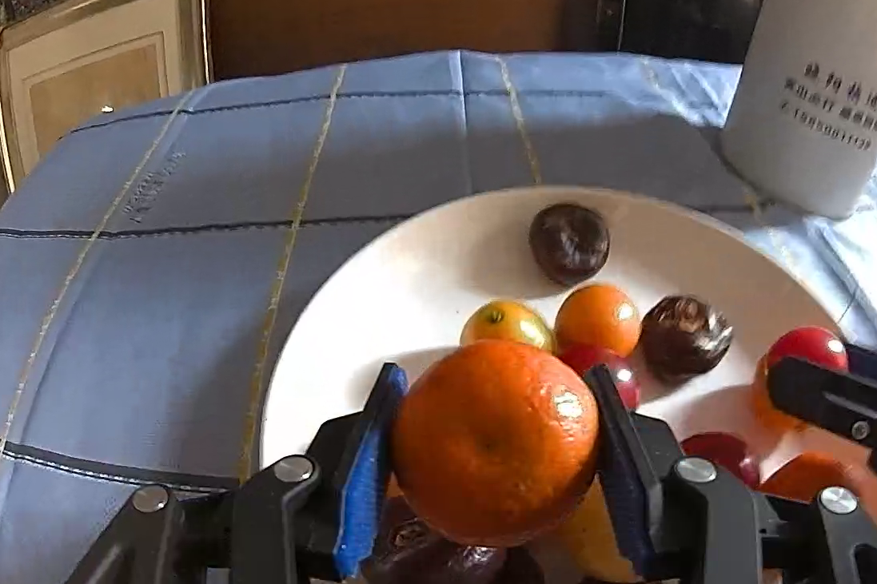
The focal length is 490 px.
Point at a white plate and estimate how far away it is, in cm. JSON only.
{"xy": [400, 301], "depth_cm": 22.0}
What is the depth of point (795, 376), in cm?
12.7
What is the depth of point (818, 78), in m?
0.27
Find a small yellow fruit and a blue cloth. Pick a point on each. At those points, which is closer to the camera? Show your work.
Small yellow fruit: at (502, 319), depth ≈ 18.3 cm
Blue cloth: at (161, 211), depth ≈ 28.4 cm
Comparison: 18.3 < 28.4
Closer to the camera: small yellow fruit
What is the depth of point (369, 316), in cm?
20.8
